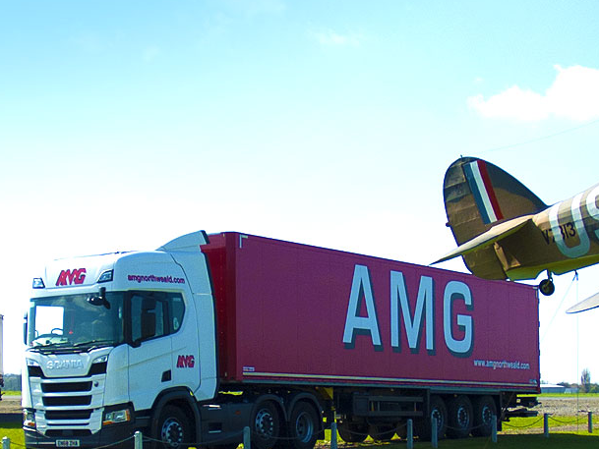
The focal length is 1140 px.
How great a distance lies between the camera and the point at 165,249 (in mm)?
19131

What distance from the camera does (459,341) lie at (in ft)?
85.8

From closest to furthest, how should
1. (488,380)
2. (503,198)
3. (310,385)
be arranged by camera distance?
(503,198), (310,385), (488,380)

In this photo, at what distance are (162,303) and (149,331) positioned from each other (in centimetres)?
58

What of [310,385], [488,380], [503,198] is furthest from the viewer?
[488,380]

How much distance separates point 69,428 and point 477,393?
1227cm

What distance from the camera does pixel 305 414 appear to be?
71.1 ft

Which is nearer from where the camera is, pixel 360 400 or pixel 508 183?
pixel 508 183

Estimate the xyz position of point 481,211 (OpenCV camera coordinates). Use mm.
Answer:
(2872, -198, 17944)

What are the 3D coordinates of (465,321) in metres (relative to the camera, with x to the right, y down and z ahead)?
(3.88, 2.28, 26.51)

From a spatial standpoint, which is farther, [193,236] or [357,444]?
[357,444]

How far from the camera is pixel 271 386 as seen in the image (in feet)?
68.7

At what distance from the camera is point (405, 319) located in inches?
954

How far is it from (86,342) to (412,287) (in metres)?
8.95

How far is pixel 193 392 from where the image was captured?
19.0 meters

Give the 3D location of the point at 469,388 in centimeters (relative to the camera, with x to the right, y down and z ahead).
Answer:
(396, 383, 2642)

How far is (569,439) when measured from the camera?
88.7ft

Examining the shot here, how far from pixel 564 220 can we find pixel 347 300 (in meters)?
8.06

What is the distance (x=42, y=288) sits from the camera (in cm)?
1871

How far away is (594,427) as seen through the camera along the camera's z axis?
35.0m

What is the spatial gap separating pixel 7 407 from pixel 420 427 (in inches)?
1297

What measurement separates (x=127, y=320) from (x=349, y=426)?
29.6 ft
